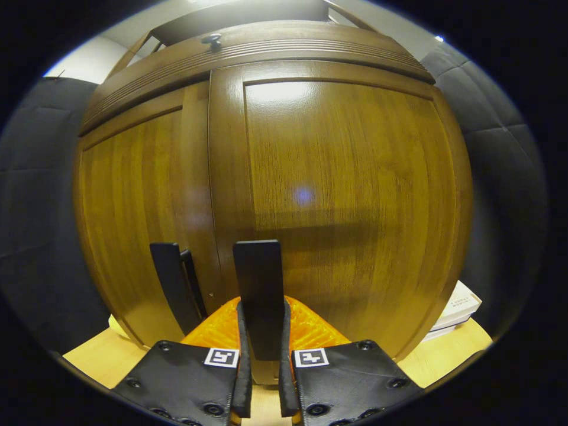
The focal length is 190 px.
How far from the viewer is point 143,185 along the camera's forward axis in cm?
15.4

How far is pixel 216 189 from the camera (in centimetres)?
14.5

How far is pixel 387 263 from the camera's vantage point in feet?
0.493

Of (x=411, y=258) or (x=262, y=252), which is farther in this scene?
(x=411, y=258)

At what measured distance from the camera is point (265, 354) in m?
0.115

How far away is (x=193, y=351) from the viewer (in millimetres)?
54

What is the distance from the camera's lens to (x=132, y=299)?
0.563ft

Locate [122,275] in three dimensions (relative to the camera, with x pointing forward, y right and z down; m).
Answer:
(0.167, -0.206, 0.092)

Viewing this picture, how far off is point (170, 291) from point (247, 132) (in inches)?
6.40

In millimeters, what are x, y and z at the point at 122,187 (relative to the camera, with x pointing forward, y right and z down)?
(154, -177, -34)

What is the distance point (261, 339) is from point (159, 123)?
0.246 m

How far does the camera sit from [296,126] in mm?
135

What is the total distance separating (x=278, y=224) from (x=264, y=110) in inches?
4.18

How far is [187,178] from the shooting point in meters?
0.150

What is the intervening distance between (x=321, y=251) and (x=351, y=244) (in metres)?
0.026

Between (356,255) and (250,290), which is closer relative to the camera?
(250,290)

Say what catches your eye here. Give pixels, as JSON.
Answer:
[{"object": "white box", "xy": [453, 313]}]
